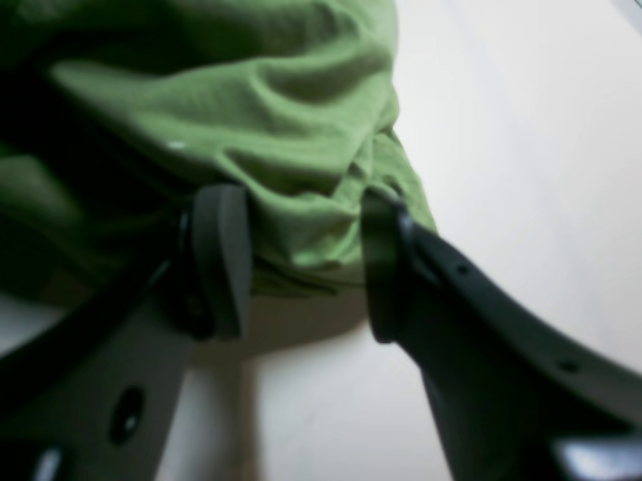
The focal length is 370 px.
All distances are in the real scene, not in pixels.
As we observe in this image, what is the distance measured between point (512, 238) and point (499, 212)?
19 mm

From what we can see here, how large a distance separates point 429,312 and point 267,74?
8.9 centimetres

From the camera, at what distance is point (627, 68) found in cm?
35.3

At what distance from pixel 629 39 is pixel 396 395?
428 mm

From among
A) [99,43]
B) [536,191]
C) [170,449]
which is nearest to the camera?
[99,43]

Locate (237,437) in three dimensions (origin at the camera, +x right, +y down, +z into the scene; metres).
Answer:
(-0.038, 0.088, 0.161)

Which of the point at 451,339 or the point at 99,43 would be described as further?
the point at 99,43

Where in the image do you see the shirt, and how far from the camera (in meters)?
(277, 133), 0.121 meters

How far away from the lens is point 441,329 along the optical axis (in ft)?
0.250

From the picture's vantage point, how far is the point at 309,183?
0.405 ft

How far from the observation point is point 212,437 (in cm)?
15.8

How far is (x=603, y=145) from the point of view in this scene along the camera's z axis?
0.994ft

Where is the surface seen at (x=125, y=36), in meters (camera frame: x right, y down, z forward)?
(-0.062, -0.064, 0.112)

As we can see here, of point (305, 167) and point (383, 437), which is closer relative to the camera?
point (305, 167)

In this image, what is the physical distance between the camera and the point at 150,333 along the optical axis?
0.074 metres

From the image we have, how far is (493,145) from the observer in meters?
0.266

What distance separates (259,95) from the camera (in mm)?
116

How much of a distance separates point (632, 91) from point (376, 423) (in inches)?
14.86
